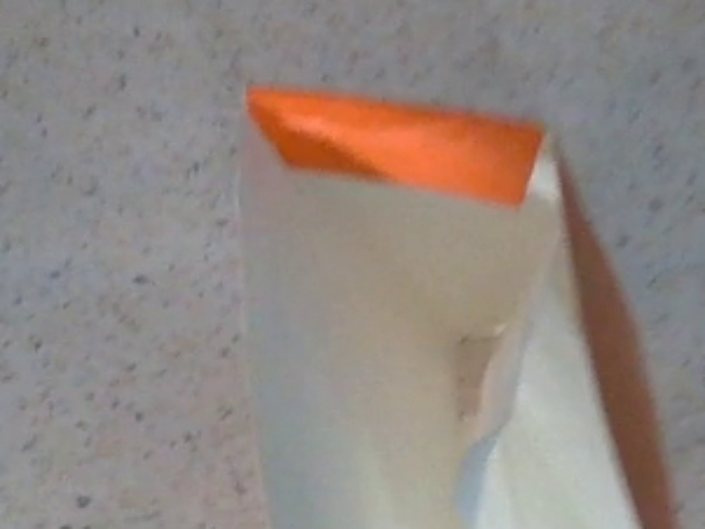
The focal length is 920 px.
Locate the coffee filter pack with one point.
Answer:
(436, 481)

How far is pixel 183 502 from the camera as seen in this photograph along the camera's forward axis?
265 mm

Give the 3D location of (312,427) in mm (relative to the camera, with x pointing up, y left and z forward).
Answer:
(-26, 6, 147)

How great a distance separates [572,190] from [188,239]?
0.394 ft

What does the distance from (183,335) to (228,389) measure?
23 mm

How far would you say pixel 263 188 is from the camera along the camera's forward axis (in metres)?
0.151

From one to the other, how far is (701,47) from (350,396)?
18.8cm

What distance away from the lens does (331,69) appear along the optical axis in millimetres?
310

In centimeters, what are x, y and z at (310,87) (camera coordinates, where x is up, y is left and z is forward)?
(5.7, 1.3, 30.9)

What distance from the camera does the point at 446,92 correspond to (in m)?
0.298

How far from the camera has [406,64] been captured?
30.5cm

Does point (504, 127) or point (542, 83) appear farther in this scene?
point (542, 83)

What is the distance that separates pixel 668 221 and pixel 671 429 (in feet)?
0.206

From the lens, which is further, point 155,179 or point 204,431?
point 155,179

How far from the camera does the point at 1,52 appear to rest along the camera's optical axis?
0.342 metres

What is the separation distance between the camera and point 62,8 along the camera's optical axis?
0.344 meters

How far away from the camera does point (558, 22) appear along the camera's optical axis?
299 mm

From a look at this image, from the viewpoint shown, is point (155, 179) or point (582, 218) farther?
point (155, 179)
